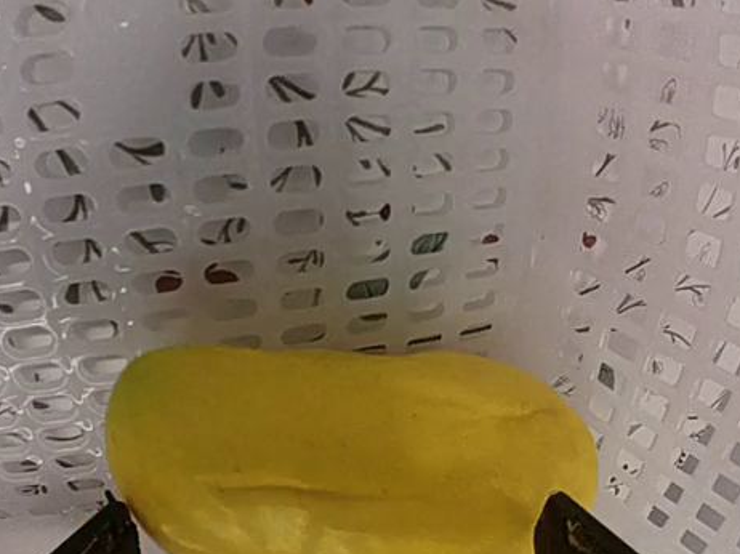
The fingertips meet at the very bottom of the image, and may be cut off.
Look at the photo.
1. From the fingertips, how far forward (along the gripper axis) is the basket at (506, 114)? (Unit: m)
0.068
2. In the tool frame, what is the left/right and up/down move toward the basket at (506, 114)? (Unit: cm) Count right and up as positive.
[+4.3, +6.4]
